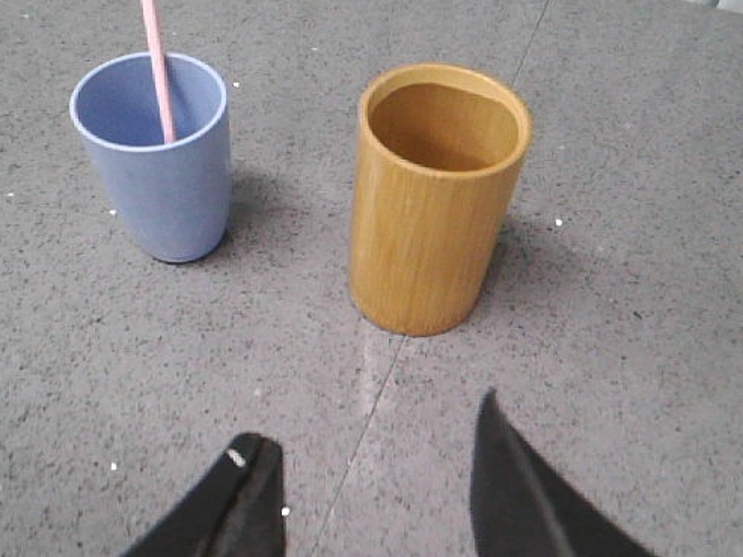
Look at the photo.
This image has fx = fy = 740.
(1) How far apart sideways are the gripper tips and the blue cup, and in what direction? A rough figure will do.
Solution: left by 104mm
(2) How far apart sideways are the gripper tips and the bamboo holder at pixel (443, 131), and in what direction? A rough figure will do.
Solution: right by 39mm
(3) find the forward offset of the blue cup from the fingertips along the tool axis
A rough figure will do.
Solution: 278mm
